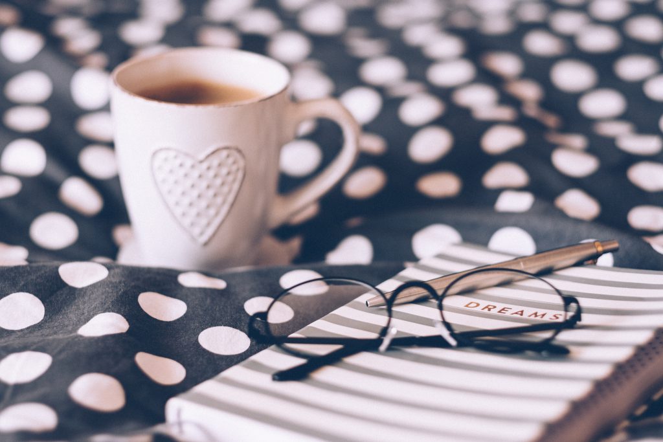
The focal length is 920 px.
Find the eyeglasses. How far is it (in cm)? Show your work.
Location: (404, 326)
Opposite edges: (250, 326), (579, 310)
Apparent size = √((579 - 250)² + (326 - 310)²) = 329 px
Physical size ≈ 13.5 cm
Depth = focal length × physical size / apparent size = 920 × 13.5 / 329 = 37.8 cm
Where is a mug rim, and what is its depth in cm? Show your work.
Location: (198, 50)
Opposite edges: (111, 73), (290, 76)
Apparent size = √((290 - 111)² + (76 - 73)²) = 179 px
Physical size ≈ 8.8 cm
Depth = focal length × physical size / apparent size = 920 × 8.8 / 179 = 45.2 cm
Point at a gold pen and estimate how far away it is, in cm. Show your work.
Location: (499, 279)
Opposite edges: (366, 305), (618, 243)
Apparent size = √((618 - 366)² + (305 - 243)²) = 260 px
Physical size ≈ 11.4 cm
Depth = focal length × physical size / apparent size = 920 × 11.4 / 260 = 40.3 cm
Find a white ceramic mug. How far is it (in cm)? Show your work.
Location: (212, 157)
Opposite edges: (120, 260), (287, 72)
Apparent size = √((287 - 120)² + (260 - 72)²) = 251 px
Physical size ≈ 11.8 cm
Depth = focal length × physical size / apparent size = 920 × 11.8 / 251 = 43.3 cm
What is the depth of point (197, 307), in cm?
39.8
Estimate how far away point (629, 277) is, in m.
0.396
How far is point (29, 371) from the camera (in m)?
0.356
